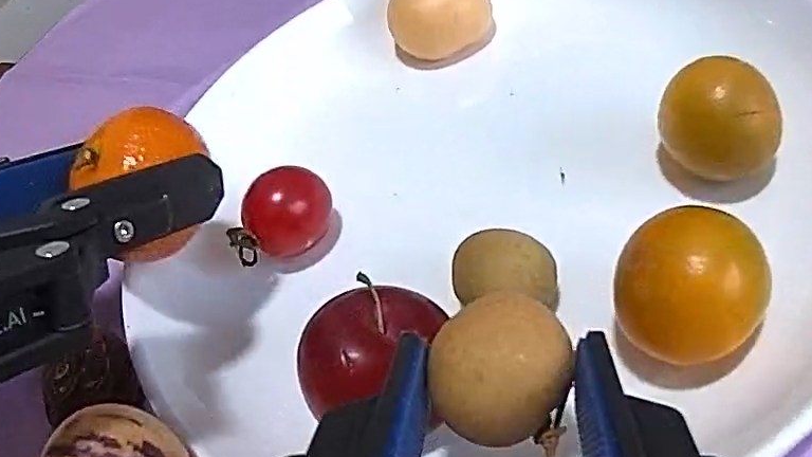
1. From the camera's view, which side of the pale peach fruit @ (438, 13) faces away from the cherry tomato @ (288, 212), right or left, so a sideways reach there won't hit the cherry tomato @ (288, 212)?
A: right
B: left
A
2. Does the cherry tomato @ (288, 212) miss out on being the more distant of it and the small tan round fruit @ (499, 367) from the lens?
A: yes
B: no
B
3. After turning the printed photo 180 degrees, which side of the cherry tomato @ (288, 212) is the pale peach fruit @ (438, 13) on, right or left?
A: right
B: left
B
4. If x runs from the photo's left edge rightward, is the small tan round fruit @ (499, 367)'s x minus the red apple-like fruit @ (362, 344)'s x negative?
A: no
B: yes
A
